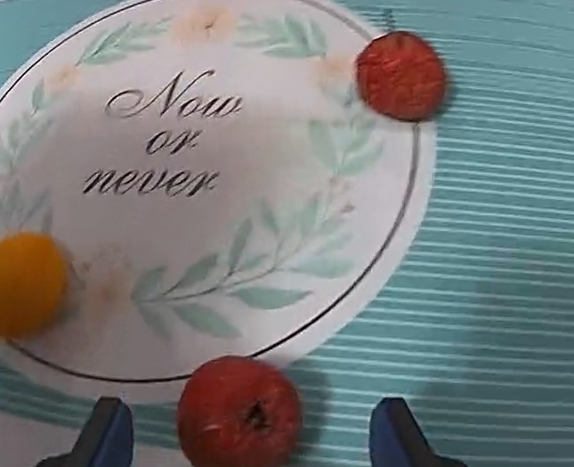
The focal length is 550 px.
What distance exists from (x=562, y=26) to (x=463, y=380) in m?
0.176

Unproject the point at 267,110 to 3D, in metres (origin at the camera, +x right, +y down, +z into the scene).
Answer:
(-0.007, -0.048, 0.208)

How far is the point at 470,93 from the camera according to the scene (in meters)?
0.203

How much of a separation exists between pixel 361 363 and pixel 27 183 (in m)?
0.149

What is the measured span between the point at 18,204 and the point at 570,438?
8.44 inches

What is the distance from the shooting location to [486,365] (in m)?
0.151

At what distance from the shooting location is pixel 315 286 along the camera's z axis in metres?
0.170

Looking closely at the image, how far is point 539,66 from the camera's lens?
0.208 metres

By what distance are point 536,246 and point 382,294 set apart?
0.056 m

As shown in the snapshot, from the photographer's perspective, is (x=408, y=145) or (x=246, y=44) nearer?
(x=408, y=145)

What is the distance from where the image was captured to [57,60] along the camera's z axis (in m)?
0.241

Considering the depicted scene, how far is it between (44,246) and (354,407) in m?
0.109

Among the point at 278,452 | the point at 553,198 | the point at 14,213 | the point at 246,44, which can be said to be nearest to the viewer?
the point at 278,452

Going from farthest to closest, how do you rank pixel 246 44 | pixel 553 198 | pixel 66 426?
pixel 246 44 > pixel 553 198 > pixel 66 426

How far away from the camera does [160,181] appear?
0.643ft

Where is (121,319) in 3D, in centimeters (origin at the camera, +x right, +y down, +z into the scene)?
(-5.4, 2.8, 17.0)

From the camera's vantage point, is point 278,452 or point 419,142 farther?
point 419,142

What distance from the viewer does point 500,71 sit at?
0.208 metres

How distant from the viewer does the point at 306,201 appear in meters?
0.185

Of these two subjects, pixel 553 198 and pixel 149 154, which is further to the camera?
pixel 149 154

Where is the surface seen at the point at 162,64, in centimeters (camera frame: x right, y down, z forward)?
(-5.4, -7.5, 22.9)

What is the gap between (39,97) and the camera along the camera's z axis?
229mm

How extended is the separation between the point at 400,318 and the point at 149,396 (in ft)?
0.263
